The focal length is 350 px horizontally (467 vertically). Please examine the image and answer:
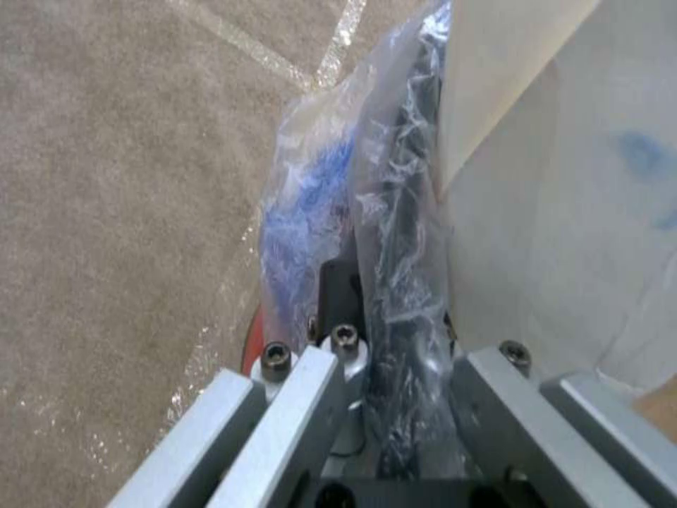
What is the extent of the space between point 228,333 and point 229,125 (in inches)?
10.70

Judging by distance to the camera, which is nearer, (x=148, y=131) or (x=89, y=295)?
(x=89, y=295)

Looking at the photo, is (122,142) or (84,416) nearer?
(84,416)

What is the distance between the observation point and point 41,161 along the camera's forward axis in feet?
1.51

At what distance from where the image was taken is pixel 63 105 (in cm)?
49.9

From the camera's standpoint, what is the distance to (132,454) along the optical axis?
36.8 centimetres

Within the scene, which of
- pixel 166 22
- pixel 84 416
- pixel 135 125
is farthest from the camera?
pixel 166 22

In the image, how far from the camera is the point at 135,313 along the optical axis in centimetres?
42.7

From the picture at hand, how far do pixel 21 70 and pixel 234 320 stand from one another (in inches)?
16.54

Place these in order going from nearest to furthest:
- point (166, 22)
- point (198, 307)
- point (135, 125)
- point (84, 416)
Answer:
point (84, 416), point (198, 307), point (135, 125), point (166, 22)

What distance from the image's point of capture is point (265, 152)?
57.6 cm

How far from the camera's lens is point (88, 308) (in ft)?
1.35

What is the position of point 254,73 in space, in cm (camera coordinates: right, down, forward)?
(-15.6, -24.9, 63.9)

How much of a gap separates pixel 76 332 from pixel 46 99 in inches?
11.00

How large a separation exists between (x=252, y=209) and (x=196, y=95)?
0.19 metres

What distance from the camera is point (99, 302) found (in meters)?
0.42

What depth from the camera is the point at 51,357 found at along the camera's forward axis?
1.255ft

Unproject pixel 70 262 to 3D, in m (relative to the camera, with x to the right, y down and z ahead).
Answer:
(-0.332, 0.010, 0.425)

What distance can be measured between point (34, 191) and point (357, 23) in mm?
662

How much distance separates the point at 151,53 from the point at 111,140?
15.6 cm

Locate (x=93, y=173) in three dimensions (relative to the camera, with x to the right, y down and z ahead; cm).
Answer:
(-34.0, -8.2, 47.5)

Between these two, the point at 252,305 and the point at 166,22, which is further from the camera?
the point at 166,22

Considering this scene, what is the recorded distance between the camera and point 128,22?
23.48 inches
